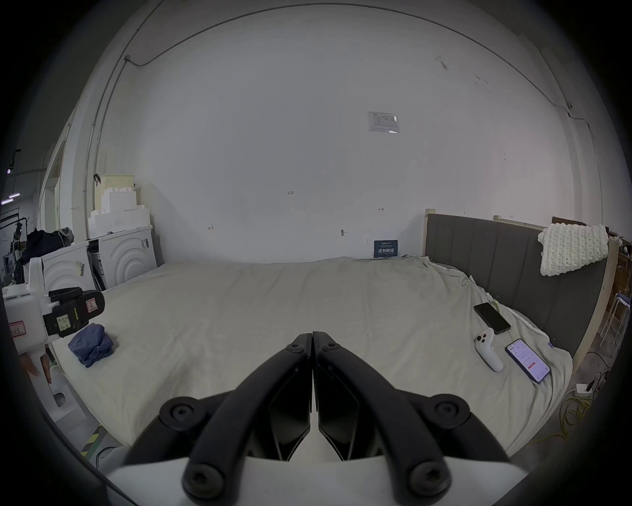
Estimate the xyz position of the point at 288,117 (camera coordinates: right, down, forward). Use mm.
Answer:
(-194, -943, 1073)

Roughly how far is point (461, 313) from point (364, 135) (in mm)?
1183

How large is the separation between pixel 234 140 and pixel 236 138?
1.8 cm

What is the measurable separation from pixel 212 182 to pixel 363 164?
3.589ft

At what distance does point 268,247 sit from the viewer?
1290mm

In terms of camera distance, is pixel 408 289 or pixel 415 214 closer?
pixel 408 289

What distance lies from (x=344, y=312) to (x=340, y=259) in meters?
0.643

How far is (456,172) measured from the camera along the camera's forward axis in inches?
43.06

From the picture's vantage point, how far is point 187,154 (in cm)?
114.7

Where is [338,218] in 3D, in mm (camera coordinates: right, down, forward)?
(146, -235, 1229)

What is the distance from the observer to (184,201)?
123.6 centimetres

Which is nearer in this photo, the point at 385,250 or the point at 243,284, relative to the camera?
the point at 243,284

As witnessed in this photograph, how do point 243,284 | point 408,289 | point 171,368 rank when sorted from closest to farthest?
point 171,368
point 408,289
point 243,284

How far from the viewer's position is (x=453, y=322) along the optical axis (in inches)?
17.70

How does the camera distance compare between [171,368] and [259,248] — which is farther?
[259,248]

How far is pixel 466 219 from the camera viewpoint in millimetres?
696

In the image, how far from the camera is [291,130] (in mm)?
1097

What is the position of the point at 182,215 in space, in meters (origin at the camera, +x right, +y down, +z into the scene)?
(-1.102, -0.313, 1.263)

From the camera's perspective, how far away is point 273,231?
1264 mm

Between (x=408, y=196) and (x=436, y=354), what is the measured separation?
109.3cm

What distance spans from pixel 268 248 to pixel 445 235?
3.714 feet

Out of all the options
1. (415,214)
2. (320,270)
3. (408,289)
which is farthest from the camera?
(415,214)

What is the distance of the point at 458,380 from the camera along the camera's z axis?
10.41 inches
